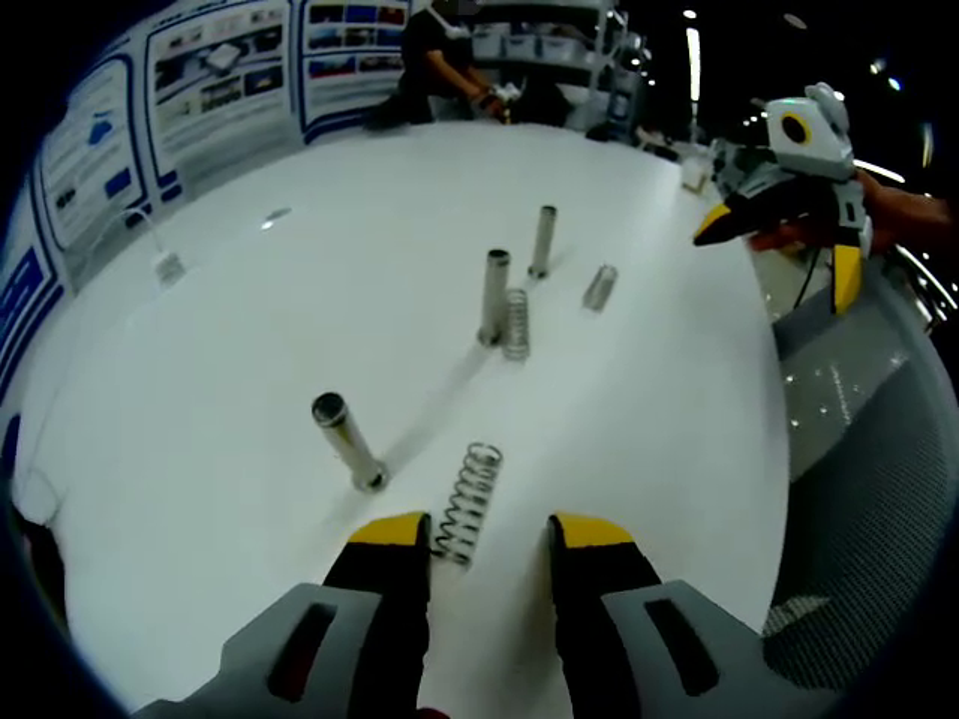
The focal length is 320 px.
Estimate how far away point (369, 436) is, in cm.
14.4
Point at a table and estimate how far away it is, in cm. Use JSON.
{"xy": [225, 300], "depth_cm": 20.7}
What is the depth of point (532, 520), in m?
0.123
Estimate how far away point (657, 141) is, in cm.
377.8
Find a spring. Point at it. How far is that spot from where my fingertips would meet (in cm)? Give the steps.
Where the fingertips would meet: at (493, 516), depth ≈ 11.6 cm
Spring: at (468, 501), depth ≈ 12.8 cm
Ahead = object depth - fingertip depth = 12.8 - 11.6 = 1.2 cm
Right of the fingertips ≈ -1.0 cm
Down from the fingertips ≈ -0.1 cm
Total distance = √(ahead² + right² + down²) = √(1.2² + (-1.0)² + (-0.1)²) = 1.6 cm
